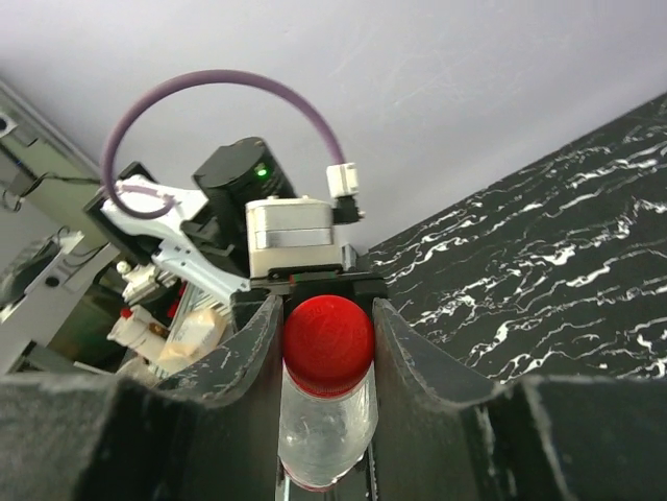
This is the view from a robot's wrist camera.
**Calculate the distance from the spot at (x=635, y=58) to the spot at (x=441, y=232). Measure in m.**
0.423 meters.

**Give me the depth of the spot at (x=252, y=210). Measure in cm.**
22.5 centimeters.

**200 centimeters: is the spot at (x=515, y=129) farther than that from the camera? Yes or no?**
No.

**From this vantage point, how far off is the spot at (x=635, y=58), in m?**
0.670 meters.

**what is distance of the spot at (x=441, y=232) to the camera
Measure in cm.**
74.5 centimeters.

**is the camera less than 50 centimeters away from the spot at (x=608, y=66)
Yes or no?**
No.

